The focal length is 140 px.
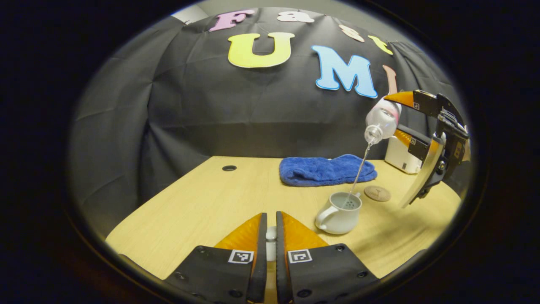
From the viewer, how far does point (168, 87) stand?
471 millimetres

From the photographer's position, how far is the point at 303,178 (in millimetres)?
410

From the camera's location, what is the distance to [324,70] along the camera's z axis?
51.4cm

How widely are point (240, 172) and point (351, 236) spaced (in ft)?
1.380

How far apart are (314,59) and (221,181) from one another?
76.2cm

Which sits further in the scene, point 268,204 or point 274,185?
point 274,185

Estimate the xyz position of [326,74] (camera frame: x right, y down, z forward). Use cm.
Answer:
(27.9, -46.0, 51.9)

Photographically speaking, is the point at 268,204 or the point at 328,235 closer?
the point at 328,235

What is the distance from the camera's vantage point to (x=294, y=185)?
0.402 metres

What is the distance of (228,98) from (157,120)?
17.24 inches

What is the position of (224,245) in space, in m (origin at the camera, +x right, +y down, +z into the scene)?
(-0.034, 0.075, 0.074)

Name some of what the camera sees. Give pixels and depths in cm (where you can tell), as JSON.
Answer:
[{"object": "round cork coaster", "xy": [377, 193], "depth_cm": 30.6}, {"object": "table", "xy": [202, 207], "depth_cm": 26.9}, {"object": "folded blue towel", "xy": [327, 170], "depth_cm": 43.1}, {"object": "small white teapot lid", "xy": [271, 233]}]

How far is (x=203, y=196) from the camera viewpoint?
31.2cm

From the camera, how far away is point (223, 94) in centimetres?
54.2

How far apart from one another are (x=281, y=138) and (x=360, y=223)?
1.677 feet

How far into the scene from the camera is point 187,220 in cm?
21.2

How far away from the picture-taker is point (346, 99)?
0.555 m

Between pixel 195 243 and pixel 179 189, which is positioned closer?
pixel 195 243
